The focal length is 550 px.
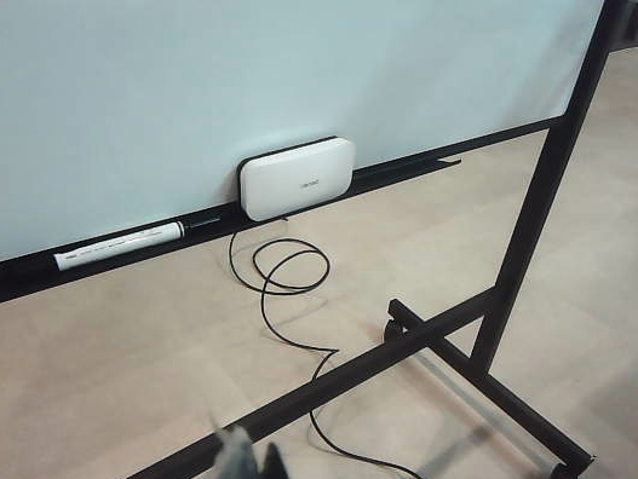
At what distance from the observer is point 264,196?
521 mm

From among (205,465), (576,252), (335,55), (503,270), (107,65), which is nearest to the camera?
(107,65)

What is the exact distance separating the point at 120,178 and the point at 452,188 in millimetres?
1808

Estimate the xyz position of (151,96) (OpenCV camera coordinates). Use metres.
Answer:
(-0.132, -0.113, 0.433)

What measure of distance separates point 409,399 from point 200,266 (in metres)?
0.696

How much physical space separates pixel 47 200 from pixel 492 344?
0.935 meters

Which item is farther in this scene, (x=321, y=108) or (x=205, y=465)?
(x=205, y=465)

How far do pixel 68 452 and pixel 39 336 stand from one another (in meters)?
0.351

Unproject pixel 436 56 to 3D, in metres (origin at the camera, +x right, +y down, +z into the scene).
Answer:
(0.129, -0.202, 0.610)

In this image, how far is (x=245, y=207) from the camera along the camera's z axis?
20.49 inches

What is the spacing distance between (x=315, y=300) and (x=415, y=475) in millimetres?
542

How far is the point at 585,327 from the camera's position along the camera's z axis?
4.886ft

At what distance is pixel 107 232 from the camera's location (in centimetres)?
46.8

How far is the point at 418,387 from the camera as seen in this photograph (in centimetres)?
125.5

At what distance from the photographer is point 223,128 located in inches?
19.20

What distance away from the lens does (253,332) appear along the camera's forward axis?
1362 mm

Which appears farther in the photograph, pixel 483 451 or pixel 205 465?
pixel 483 451

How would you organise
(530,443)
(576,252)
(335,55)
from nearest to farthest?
1. (335,55)
2. (530,443)
3. (576,252)

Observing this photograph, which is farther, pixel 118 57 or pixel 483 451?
pixel 483 451

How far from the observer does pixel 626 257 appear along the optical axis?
180.9cm

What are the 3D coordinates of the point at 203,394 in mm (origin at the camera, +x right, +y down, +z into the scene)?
(-250, 338, 1187)

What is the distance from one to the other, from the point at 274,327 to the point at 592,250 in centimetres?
111.6

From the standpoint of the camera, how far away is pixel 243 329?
1363 millimetres
